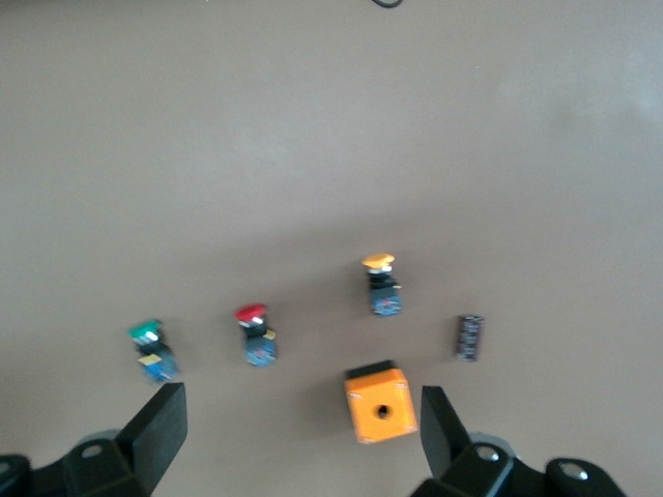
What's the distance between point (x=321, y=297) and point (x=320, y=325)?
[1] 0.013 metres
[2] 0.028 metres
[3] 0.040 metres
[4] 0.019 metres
3
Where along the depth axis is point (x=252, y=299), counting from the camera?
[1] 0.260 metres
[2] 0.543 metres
2
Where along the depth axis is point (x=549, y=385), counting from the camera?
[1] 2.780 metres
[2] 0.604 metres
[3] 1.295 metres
2
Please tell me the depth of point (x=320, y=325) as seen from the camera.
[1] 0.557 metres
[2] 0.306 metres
1
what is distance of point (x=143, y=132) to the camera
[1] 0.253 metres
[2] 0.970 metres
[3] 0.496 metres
3
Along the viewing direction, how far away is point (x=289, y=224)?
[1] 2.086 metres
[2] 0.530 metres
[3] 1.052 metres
2
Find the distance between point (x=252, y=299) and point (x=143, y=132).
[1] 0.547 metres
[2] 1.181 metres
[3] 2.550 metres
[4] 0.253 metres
4
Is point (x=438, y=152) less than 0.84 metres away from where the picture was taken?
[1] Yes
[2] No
1
